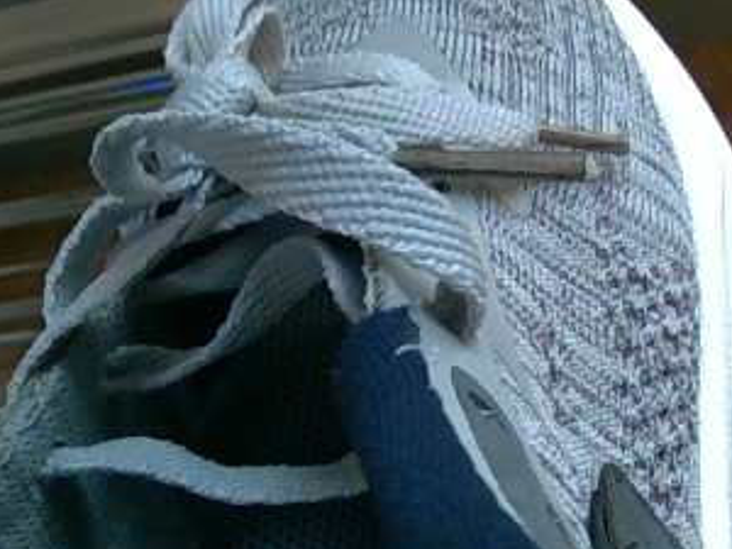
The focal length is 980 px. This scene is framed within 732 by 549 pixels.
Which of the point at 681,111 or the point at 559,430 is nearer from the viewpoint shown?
the point at 559,430

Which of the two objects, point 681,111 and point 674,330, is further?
point 681,111

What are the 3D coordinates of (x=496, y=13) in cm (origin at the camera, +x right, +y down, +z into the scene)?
(2.1, -4.3, 15.8)

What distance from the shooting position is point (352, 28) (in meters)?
0.161

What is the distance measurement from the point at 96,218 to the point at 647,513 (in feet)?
0.260

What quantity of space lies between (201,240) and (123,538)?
36mm

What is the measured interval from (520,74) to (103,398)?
0.250 ft

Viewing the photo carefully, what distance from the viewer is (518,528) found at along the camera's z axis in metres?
0.073

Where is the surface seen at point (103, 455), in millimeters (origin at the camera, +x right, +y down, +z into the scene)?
(-29, 20, 113)

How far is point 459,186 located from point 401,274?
0.033 meters

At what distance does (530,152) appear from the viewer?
130 mm

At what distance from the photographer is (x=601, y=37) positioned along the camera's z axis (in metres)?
0.153

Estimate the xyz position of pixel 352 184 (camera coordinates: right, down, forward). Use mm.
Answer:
(-1, -9, 93)

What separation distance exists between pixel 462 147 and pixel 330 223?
36 mm

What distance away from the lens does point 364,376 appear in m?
0.082

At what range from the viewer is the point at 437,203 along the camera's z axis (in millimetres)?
93

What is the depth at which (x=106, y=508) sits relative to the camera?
0.116 m

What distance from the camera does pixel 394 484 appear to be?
0.250 ft

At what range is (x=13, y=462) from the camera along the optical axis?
0.361ft

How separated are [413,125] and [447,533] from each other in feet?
0.204
